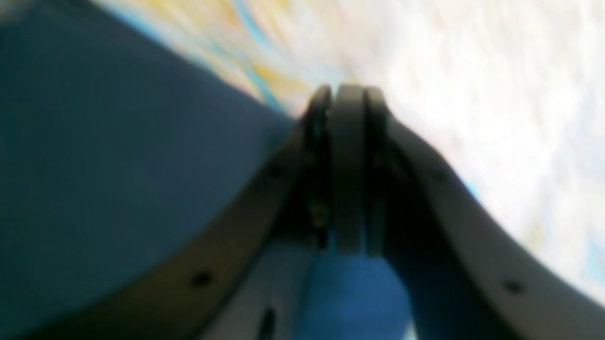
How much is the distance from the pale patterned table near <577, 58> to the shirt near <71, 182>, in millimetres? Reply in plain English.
Going straight from the pale patterned table near <577, 58> to the shirt near <71, 182> covers 232 mm.
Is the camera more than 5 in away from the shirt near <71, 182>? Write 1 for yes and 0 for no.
1
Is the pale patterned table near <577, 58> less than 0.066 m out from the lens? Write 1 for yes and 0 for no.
0
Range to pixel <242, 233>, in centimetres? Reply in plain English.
Seen from the camera, pixel <242, 233> lies at a depth of 7.0 cm.
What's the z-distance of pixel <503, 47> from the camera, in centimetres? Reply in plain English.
Relative to the camera, pixel <503, 47> sits at a depth of 16.4 cm.
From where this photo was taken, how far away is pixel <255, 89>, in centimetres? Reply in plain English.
From the lens, pixel <255, 89> is about 17.7 cm away.
